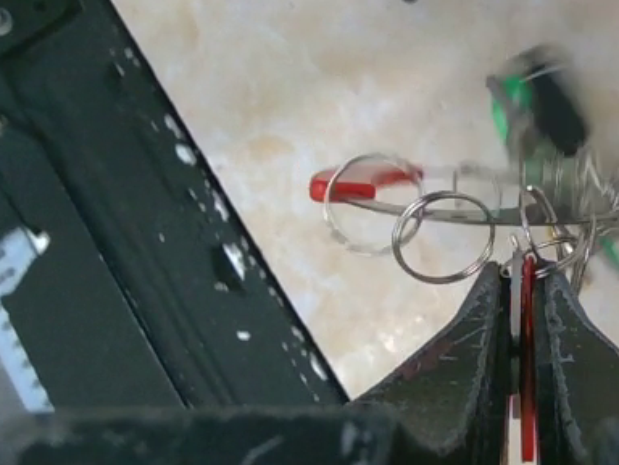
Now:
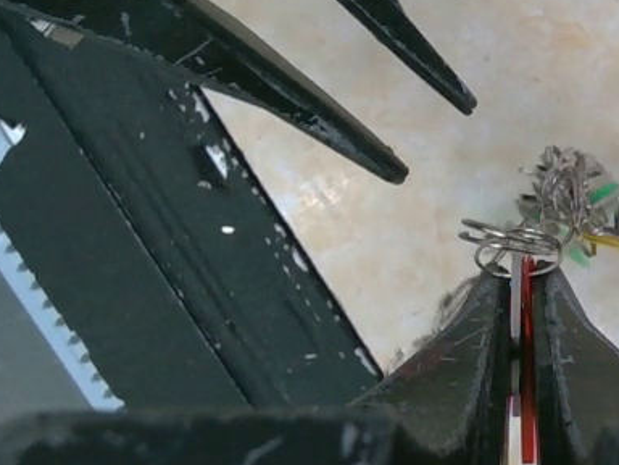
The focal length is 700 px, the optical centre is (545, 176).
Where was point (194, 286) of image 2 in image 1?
[206, 400]
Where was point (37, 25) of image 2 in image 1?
[71, 132]
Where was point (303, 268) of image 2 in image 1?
[322, 377]
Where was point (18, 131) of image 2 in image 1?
[43, 240]
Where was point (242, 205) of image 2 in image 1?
[259, 308]
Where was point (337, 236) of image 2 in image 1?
[358, 338]
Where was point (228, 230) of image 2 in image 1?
[243, 335]
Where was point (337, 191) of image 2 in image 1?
[358, 288]
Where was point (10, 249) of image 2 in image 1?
[26, 363]
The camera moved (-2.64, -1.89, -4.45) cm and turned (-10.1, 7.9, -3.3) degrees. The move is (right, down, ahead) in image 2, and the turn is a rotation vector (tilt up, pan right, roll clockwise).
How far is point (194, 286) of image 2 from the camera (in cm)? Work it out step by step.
In image 1: (206, 400)
Lens distortion: small
Corrected for the turn = (206, 400) rotated by (10.1, -7.9, 3.3) degrees = (84, 259)
Shift in x = 84 − 194 = -110 px
Pixels from centre = 84 − 545 = -461 px
Depth = (focal length × move right − pixels from centre × move ahead) ÷ shift = (700 × (-2.64) − (-461) × (-4.45)) ÷ (-110) = (-1848 − 2051.45) ÷ (-110) = -3899.45 ÷ (-110) = 35.4 cm
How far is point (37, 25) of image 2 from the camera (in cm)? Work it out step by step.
In image 1: (71, 132)
Lens distortion: too large to triangulate
Estimated depth ≈ 34.5 cm
